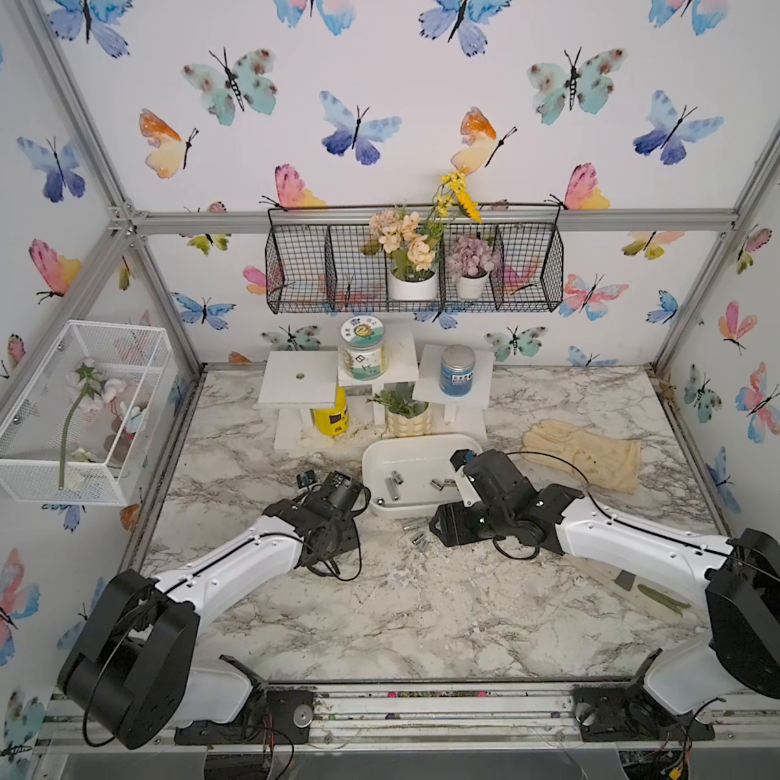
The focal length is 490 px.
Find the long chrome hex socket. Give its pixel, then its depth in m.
(394, 481), 1.009 m
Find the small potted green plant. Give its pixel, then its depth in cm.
(405, 417), 100.3 cm
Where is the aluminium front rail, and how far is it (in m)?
(760, 711), 0.769 m
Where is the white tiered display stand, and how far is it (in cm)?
(296, 383), 99.1 cm
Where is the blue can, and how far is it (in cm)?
(456, 365), 90.6 cm
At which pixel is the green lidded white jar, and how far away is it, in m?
(363, 337), 0.841 m
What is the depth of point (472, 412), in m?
1.121
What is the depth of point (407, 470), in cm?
103.2
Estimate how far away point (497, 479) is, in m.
0.664
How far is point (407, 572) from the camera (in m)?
0.905
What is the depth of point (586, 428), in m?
1.117
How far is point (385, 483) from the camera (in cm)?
101.7
